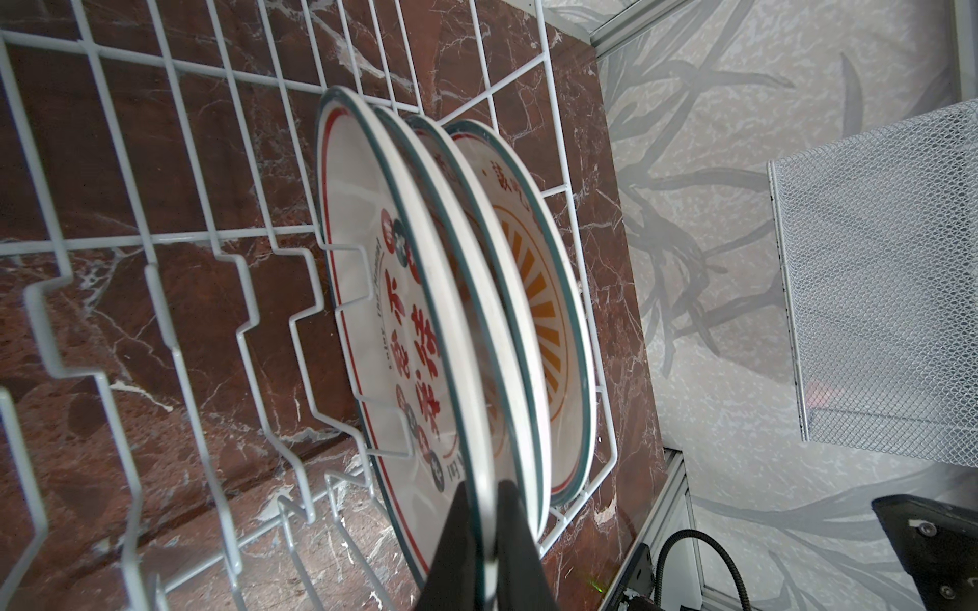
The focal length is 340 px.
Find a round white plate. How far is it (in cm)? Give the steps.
Position in the image: (545, 245)
Edges: (489, 128), (587, 475)
Apparent size = √((587 − 489)² + (475 − 128)²) = 361 px
Actual size ≈ 13.9 cm
Depth = focal length × actual size ÷ apparent size = 340 × 13.9 ÷ 361 = 13.1 cm
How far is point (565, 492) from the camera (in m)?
0.145
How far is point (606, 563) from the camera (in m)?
0.463
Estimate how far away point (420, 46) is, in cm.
30.6
